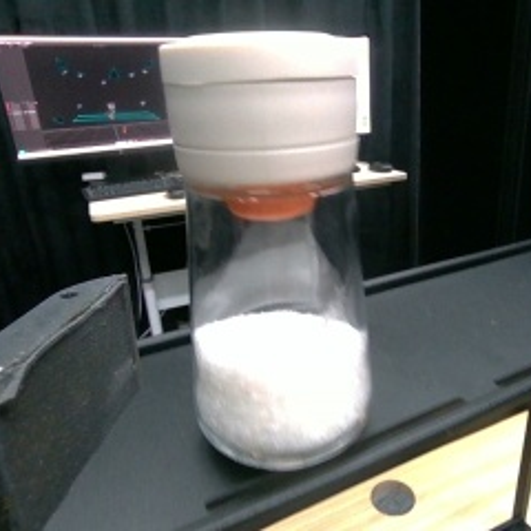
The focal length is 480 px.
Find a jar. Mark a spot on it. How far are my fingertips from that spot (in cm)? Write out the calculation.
Where the fingertips would meet: pixel (361, 298), depth ≈ 11.4 cm
Jar: pixel (273, 346), depth ≈ 14.3 cm
Forward = object depth - fingertip depth = 14.3 - 11.4 = 2.9 cm
Right of the fingertips ≈ -2.4 cm
Down from the fingertips ≈ 1.6 cm
Distance = √(forward² + right² + down²) = √(2.9² + (-2.4)² + 1.6²) = 4.1 cm
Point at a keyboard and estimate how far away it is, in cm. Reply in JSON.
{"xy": [162, 182], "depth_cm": 172.5}
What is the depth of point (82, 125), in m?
1.699
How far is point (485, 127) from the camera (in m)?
1.516
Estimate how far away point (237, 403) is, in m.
0.150
